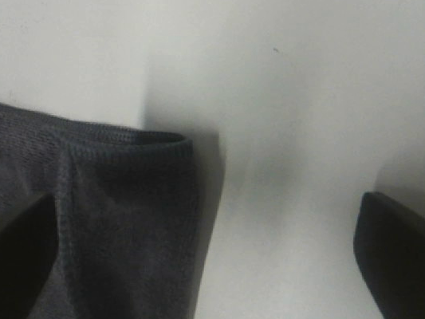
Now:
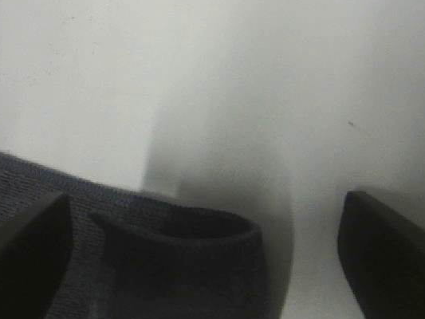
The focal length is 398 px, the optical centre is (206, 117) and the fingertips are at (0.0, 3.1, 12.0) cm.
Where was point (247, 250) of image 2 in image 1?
[171, 155]
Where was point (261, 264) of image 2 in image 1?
[186, 169]
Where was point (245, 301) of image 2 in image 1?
[174, 199]
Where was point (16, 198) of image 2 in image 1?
[6, 131]
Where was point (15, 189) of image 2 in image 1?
[6, 124]
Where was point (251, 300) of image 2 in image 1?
[180, 198]
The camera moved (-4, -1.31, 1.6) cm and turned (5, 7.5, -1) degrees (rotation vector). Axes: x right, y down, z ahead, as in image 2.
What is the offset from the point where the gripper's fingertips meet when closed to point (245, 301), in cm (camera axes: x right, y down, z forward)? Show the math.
In image 1: (174, 199)
Lens distortion: small
Corrected for the turn = (174, 199) rotated by (-5, -7.5, 1) degrees = (118, 237)
Shift in x = 118 - 245 = -127 px
Pixels from centre = 118 - 206 = -88 px
Depth = (focal length · move right - pixels from centre · move ahead) / shift = (398 · (-4) - (-88) · 1.6) / (-127) = (-1592 - (-140.8)) / (-127) = -1451.2 / (-127) = 11.4 cm
Right of the camera = (x - centre x) · depth / focal length = (245 - 206) · 11.4 / 398 = 1.1 cm
Down from the camera = (y - centre y) · depth / focal length = (301 - 117) · 11.4 / 398 = 5.3 cm
From the fingertips = (right, down, depth) - fingertips = (1.1, 5.3, 11.4) - (0.0, 3.1, 12.0) = (1.1, 2.2, -0.6) cm
Is that point where the fingertips would close? maybe
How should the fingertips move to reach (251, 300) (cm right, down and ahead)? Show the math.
In image 1: (180, 198)
Lens distortion: small
Corrected for the turn = (180, 198) rotated by (-5, -7.5, 1) degrees = (124, 236)
Shift in x = 124 - 251 = -127 px
Pixels from centre = 124 - 206 = -82 px
Depth = (focal length · move right - pixels from centre · move ahead) / shift = (398 · (-4) - (-82) · 1.6) / (-127) = (-1592 - (-131.2)) / (-127) = -1460.8 / (-127) = 11.5 cm
Right of the camera = (x - centre x) · depth / focal length = (251 - 206) · 11.5 / 398 = 1.3 cm
Down from the camera = (y - centre y) · depth / focal length = (300 - 117) · 11.5 / 398 = 5.3 cm
From the fingertips = (right, down, depth) - fingertips = (1.3, 5.3, 11.5) - (0.0, 3.1, 12.0) = (1.3, 2.2, -0.5) cm
Is that point where the fingertips would close? maybe
